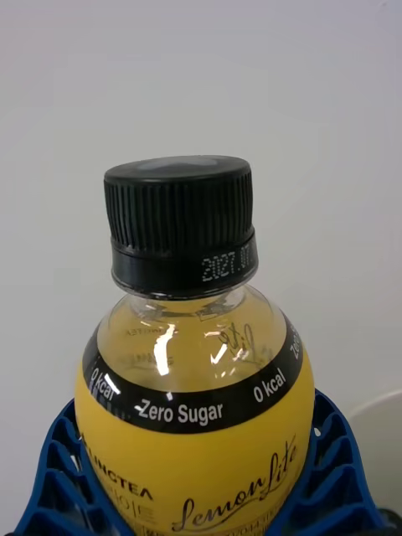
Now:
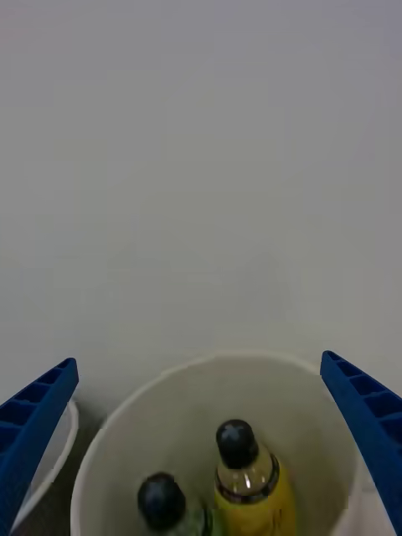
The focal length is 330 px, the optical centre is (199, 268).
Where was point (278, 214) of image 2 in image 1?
out of view
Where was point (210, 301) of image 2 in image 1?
[383, 333]
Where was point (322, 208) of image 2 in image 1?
out of view
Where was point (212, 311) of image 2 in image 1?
[386, 343]
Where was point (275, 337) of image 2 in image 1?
out of view
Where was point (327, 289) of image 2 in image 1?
out of view
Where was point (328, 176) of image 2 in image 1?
out of view
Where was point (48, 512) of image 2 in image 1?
out of view
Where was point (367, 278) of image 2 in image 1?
out of view
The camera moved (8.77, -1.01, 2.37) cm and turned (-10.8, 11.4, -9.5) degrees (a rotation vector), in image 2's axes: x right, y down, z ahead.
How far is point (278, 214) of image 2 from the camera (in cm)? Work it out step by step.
Match in image 1: out of view, so can't triangulate
Depth ≈ 28.6 cm
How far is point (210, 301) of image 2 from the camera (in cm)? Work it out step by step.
Match in image 1: (383, 333)
Lens distortion: small
Corrected for the turn = (383, 333) rotated by (10.8, -11.4, 9.5) degrees = (295, 289)
Shift in x = 295 - 210 = 85 px
Pixels from centre = 295 - 199 = 96 px
Depth = (focal length × move right - pixels from centre × move ahead) / shift = (330 × 8.77 - 96 × 2.37) / 85 = (2894.1 - 227.52) / 85 = 2666.58 / 85 = 31.4 cm
